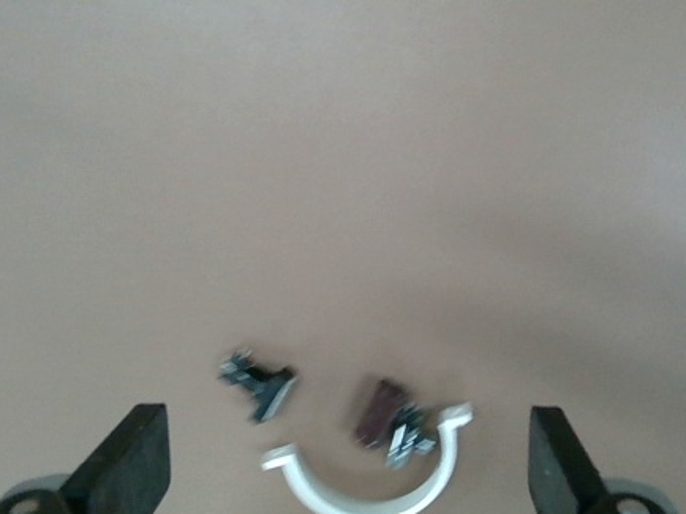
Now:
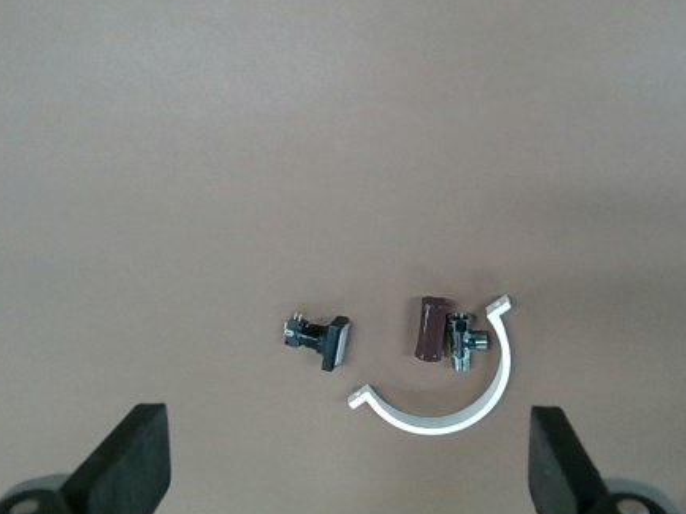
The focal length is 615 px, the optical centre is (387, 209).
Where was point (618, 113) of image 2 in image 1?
[651, 259]
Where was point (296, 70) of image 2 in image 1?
[332, 97]
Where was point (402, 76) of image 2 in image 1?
[442, 143]
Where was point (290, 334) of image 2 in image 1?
[230, 369]
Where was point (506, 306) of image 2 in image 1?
[465, 418]
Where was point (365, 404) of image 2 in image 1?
[283, 467]
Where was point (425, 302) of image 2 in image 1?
[384, 384]
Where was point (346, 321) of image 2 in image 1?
[294, 375]
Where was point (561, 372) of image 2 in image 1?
[497, 498]
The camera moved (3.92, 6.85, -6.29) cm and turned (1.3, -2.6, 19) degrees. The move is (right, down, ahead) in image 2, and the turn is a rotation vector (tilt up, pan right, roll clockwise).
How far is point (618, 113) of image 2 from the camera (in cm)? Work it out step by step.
Same point in image 1: (651, 259)
Lens distortion: small
Corrected for the turn = (651, 259) rotated by (-1.3, 2.6, -19) degrees = (689, 179)
Parallax in x = 689 − 618 = 71 px
Pixels from centre = 689 − 387 = 302 px
Depth = (focal length × move right − pixels from centre × move ahead) ÷ parallax = (615 × 3.92 − 302 × (-6.29)) ÷ 71 = (2410.8 − (-1899.58)) ÷ 71 = 4310.38 ÷ 71 = 60.7 cm
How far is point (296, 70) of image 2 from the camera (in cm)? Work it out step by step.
Same point in image 1: (332, 97)
Lens distortion: small
Corrected for the turn = (332, 97) rotated by (-1.3, 2.6, -19) degrees = (329, 131)
Parallax in y = 131 − 70 = 61 px
Pixels from centre = 131 − 209 = -78 px
Depth = (focal length × move down − pixels from centre × move ahead) ÷ parallax = (615 × 6.85 − (-78) × (-6.29)) ÷ 61 = (4212.75 − 490.62) ÷ 61 = 3722.13 ÷ 61 = 61.0 cm
